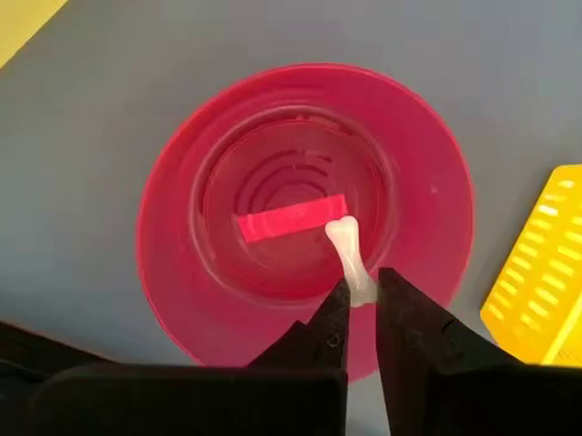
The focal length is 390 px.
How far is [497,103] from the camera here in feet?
0.591

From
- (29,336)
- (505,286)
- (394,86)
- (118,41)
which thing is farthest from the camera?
(505,286)

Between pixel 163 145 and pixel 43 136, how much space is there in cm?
4.3

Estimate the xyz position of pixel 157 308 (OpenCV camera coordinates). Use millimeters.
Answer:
(-43, 29, 128)

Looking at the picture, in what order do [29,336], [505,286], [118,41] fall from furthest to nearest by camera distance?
[505,286] > [29,336] > [118,41]

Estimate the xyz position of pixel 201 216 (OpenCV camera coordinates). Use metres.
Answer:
(-0.037, -0.001, 0.167)

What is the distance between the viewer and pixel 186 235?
162 millimetres

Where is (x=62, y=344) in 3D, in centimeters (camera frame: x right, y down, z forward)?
(-10.0, 5.5, 17.4)

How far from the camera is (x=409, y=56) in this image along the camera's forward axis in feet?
0.545

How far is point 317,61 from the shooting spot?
0.160m

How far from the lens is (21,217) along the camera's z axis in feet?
0.514

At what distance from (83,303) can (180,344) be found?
0.064 metres

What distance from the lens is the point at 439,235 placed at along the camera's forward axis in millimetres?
159

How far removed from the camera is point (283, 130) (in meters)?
0.164

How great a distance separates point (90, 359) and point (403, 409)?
159 millimetres

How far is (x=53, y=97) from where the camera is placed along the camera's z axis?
0.482 ft

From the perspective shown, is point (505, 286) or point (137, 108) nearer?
point (137, 108)

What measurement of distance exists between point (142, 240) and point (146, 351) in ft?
0.283

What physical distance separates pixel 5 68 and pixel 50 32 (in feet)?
0.067

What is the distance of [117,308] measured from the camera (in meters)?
0.175

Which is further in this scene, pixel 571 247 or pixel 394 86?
pixel 571 247

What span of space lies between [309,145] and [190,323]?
0.086 meters

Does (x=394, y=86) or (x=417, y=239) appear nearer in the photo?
(x=394, y=86)
